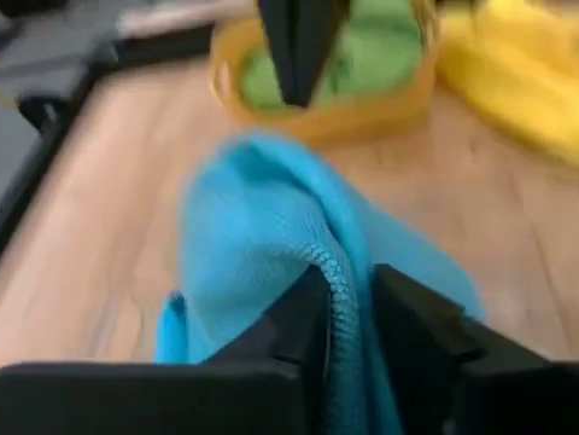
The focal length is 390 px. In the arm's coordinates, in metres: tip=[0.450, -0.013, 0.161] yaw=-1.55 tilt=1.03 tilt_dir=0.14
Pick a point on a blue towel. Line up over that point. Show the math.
Blue towel: at (339, 284)
Going straight down, the gripper lands at: (350, 289)
Error right in the picture ≈ -0.001 m
Error up in the picture ≈ -0.007 m
Picture right, in the arm's axes = (cos(yaw), sin(yaw)) = (cos(-1.55), sin(-1.55)) = (0.021, -1.000)
Picture up, in the arm's axes = (-sin(yaw), cos(yaw)) = (1.000, 0.021)
Move = error right × picture right + error up × picture up = -0.001 × (0.021, -1.000) + (-0.007) × (1.000, 0.021) = (-0.007, 0.001) m
Target = tip + move = (0.450, -0.013) + (-0.007, 0.001) = (0.443, -0.012) m
Length of the move = √((-0.007)² + 0.001²) = 0.007 m
Lined up to begin with (within 0.02 m)? 0.007 < 0.02, so yes
